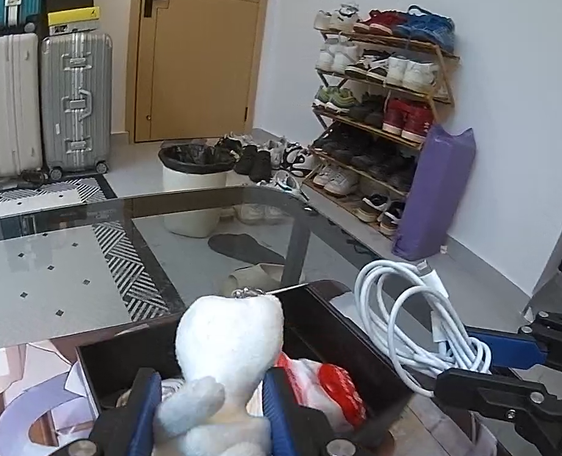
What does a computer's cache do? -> It keeps frequently used data close at hand so it can be accessed faster.
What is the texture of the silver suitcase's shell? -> Its shell has ridges running up and down it.
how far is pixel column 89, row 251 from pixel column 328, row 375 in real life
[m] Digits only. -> 0.335
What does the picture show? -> A gripper holds a white plush toy over a dark open box on a glass-topped table, with a coiled white cable nearby and a shoe rack, a bin and suitcases in the background.
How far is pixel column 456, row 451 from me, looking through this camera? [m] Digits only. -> 0.247
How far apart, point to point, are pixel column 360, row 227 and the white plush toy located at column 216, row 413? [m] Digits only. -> 1.629
